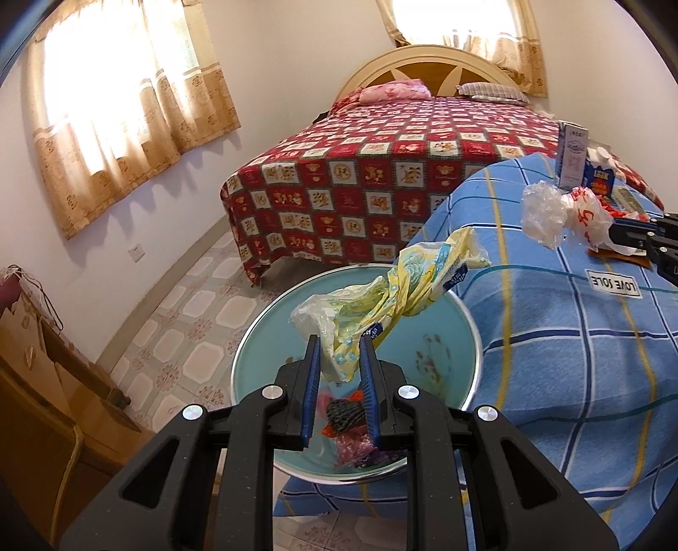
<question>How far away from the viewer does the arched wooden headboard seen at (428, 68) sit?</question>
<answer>about 1.722 m</answer>
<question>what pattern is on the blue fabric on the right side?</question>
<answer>plaid with yellow stripes</answer>
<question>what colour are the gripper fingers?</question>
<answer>The gripper fingers are black with a bit of blue on them.</answer>
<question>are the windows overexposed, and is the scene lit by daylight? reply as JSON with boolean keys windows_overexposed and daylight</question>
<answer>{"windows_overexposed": true, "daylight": true}</answer>
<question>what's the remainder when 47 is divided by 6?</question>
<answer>The remainder is 5.</answer>
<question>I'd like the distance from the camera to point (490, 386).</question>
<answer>about 0.177 m</answer>
